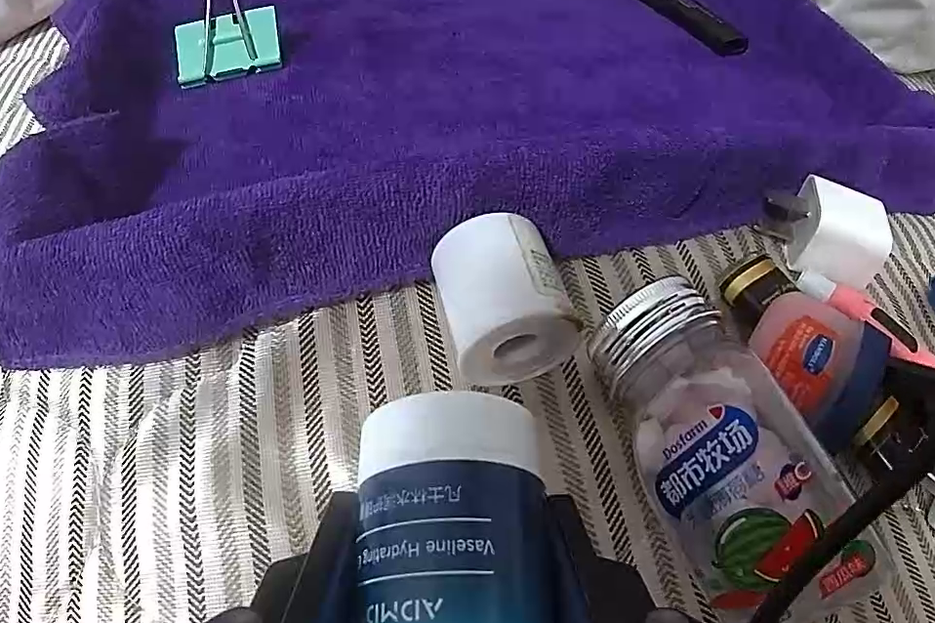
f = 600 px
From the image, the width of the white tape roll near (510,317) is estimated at 27 millimeters.
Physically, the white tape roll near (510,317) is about 40 millimeters in length.
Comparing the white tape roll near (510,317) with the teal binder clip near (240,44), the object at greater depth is the teal binder clip.
